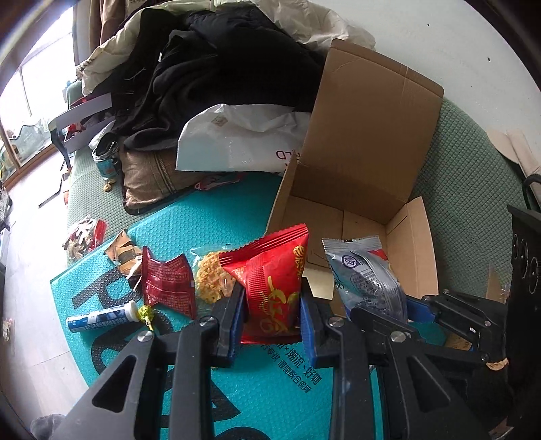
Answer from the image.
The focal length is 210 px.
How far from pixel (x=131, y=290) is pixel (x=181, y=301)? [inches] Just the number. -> 4.3
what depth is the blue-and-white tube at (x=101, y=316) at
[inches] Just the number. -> 8.4
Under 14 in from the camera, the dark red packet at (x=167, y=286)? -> Yes
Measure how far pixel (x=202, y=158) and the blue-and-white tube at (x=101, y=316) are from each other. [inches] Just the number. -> 11.9
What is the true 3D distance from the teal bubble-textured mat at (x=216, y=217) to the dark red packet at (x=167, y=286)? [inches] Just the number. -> 6.5
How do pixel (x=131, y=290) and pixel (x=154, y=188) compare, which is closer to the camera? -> pixel (x=131, y=290)
